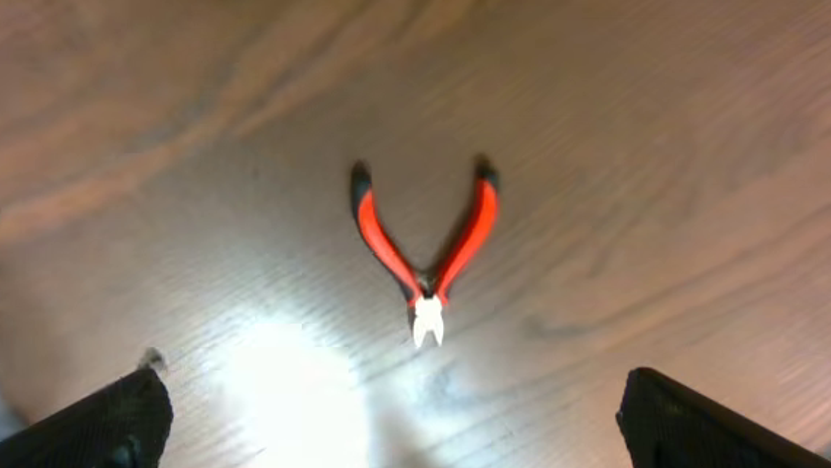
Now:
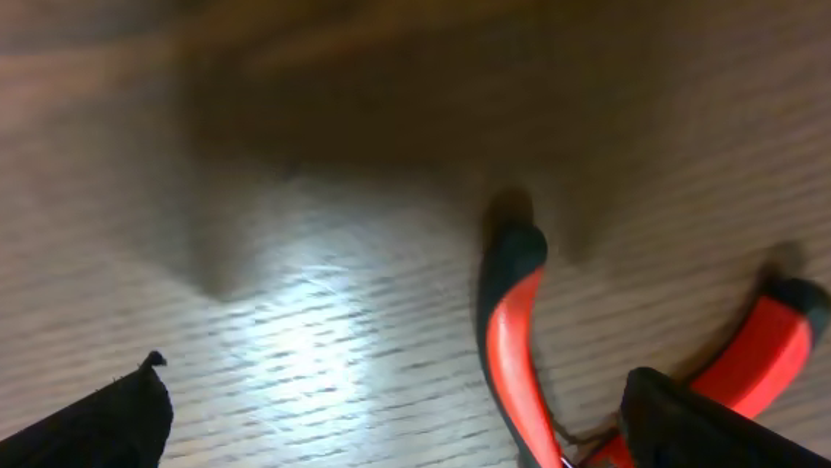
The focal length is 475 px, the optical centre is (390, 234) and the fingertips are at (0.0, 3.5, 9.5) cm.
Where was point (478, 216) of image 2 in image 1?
[343, 175]
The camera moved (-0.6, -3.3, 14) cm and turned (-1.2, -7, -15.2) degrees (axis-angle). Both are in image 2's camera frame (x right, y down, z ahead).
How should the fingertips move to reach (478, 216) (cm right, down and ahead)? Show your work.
Match in image 1: (343, 175)
Lens distortion: small
With the camera's turn undone = (343, 175) rotated by (1.2, 7, 15.2) degrees = (419, 163)
Disparity in x = 419 - 478 = -59 px
Pixels from centre = 419 - 390 = 29 px
Depth = (focal length · move right - pixels from centre · move ahead) / disparity = (475 · (-0.6) - 29 · 14) / (-59) = (-285 - 406) / (-59) = -691 / (-59) = 11.7 cm
Right of the camera = (x - centre x) · depth / focal length = (478 - 390) · 11.7 / 475 = 2.2 cm
Down from the camera = (y - centre y) · depth / focal length = (216 - 234) · 11.7 / 475 = -0.4 cm
Offset = (right, down, depth) - fingertips = (2.2, -0.4, 11.7) - (0.0, 3.5, 9.5) = (2.2, -3.9, 2.2) cm
If I closed now, would that point be between the fingertips? no
